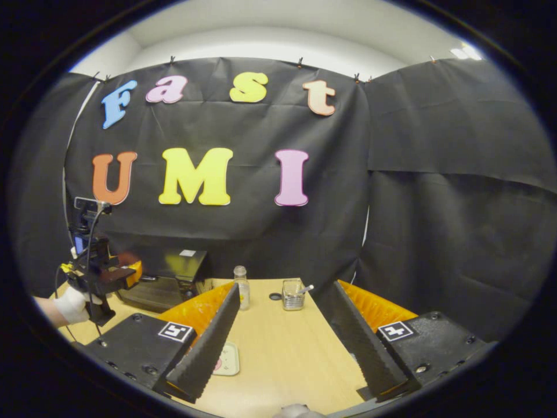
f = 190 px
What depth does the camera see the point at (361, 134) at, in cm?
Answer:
93.4 cm
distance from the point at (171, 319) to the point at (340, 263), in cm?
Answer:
101.4 cm
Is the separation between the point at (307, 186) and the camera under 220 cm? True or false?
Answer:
True
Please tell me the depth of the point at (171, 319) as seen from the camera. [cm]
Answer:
7.5 cm
